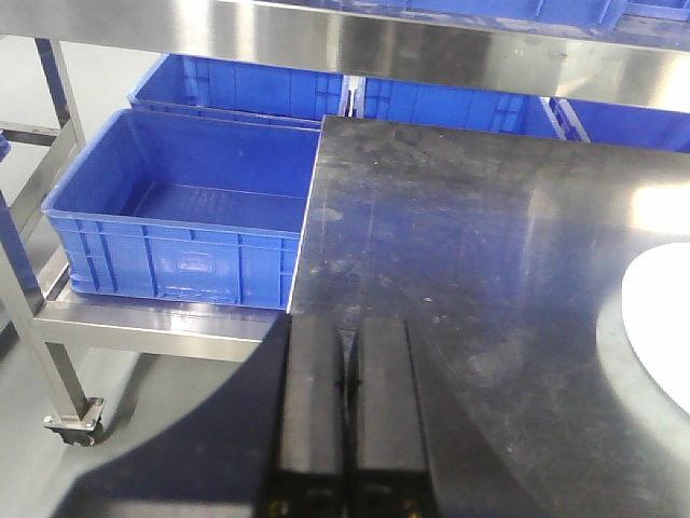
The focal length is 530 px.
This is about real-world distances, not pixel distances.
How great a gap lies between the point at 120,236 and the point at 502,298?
0.613 metres

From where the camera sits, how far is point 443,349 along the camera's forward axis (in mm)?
335

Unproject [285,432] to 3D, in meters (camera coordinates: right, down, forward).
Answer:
(-0.007, 0.031, 0.082)

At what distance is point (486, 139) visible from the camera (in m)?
0.544

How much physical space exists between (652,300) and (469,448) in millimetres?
372

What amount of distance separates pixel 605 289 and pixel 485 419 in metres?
0.158

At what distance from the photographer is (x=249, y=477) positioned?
0.064 m

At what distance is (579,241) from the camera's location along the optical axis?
429mm

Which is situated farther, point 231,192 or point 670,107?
point 231,192

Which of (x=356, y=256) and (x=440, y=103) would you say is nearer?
(x=356, y=256)

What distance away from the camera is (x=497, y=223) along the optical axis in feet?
1.441

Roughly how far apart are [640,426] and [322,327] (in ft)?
0.909

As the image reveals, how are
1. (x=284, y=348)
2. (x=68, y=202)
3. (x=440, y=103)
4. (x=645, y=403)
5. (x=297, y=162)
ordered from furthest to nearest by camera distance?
(x=440, y=103), (x=297, y=162), (x=68, y=202), (x=645, y=403), (x=284, y=348)

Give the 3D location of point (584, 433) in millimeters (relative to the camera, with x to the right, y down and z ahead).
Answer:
(141, 111, 297)

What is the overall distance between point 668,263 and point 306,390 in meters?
0.416

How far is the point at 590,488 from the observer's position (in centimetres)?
27.3

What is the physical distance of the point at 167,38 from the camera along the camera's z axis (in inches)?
20.56

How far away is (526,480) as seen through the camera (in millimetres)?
266

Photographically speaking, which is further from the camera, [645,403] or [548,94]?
[548,94]

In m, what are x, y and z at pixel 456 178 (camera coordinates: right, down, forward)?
(0.116, -0.050, 0.487)

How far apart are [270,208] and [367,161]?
0.627 meters

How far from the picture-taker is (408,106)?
1282 mm

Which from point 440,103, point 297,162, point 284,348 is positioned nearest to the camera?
point 284,348
